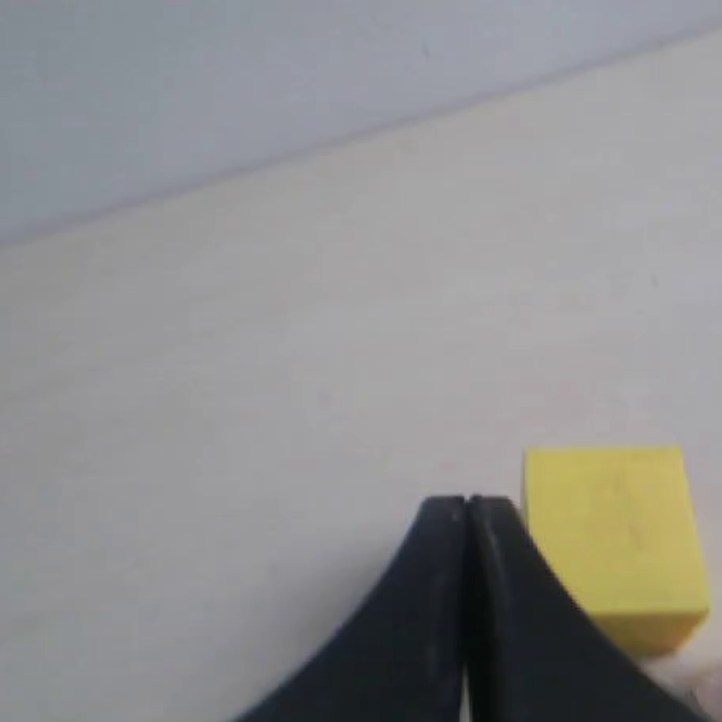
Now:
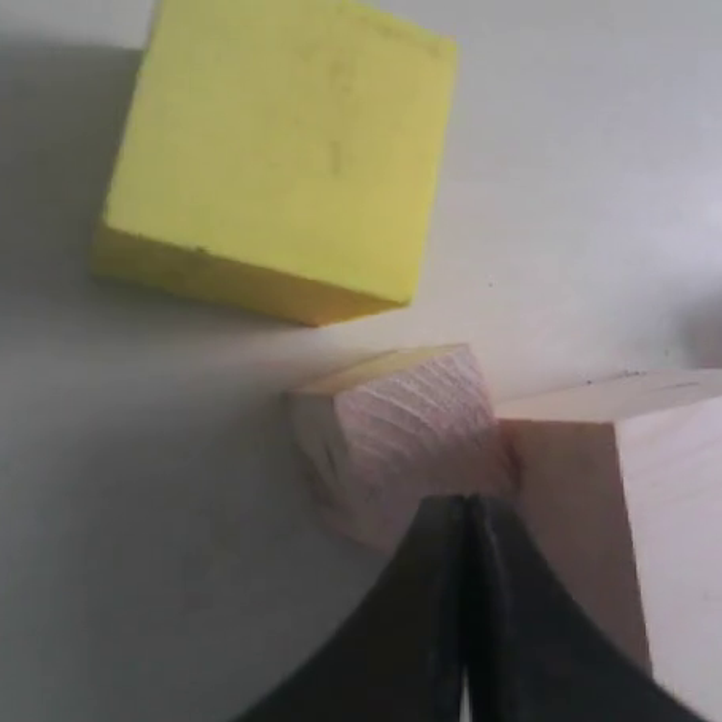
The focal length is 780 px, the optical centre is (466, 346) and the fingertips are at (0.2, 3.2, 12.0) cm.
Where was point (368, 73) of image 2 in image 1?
[634, 483]
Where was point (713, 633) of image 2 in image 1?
out of view
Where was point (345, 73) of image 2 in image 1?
[622, 487]
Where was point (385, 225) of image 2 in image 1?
[678, 566]
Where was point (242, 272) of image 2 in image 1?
[611, 617]
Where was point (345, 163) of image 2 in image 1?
[641, 536]
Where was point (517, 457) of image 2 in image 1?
out of view
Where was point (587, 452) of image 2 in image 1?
out of view
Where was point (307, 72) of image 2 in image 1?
[602, 494]
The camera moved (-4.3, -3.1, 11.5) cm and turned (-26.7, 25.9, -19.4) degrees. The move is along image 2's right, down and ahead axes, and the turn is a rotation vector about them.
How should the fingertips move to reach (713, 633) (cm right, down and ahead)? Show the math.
Match in image 1: out of view, so can't triangulate
Estimated depth: about 16.7 cm
Right of the camera = (x - centre x) * depth / focal length = (713 - 466) * 16.7 / 780 = 5.3 cm
Down from the camera = (y - centre y) * depth / focal length = (633 - 346) * 16.7 / 780 = 6.1 cm
From the fingertips = (right, down, depth) - fingertips = (5.3, 6.1, 16.7) - (0.2, 3.2, 12.0) = (5.1, 2.9, 4.7) cm
Between the fingers? no
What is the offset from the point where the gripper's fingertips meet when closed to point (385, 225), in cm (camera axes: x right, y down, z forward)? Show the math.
Match in image 1: (678, 566)
Lens distortion: small
With the camera's turn undone = (678, 566) rotated by (26.7, -25.9, 19.4) degrees = (298, 191)
Disparity in x = 298 - 385 = -87 px
Pixels from centre = 298 - 466 = -168 px
Depth = (focal length * move right - pixels from centre * move ahead) / disparity = (780 * (-4.3) - (-168) * 11.5) / (-87) = (-3354 - (-1932)) / (-87) = -1422 / (-87) = 16.3 cm
Right of the camera = (x - centre x) * depth / focal length = (385 - 466) * 16.3 / 780 = -1.7 cm
Down from the camera = (y - centre y) * depth / focal length = (225 - 346) * 16.3 / 780 = -2.5 cm
From the fingertips = (right, down, depth) - fingertips = (-1.7, -2.5, 16.3) - (0.2, 3.2, 12.0) = (-1.9, -5.7, 4.3) cm
Between the fingers? no
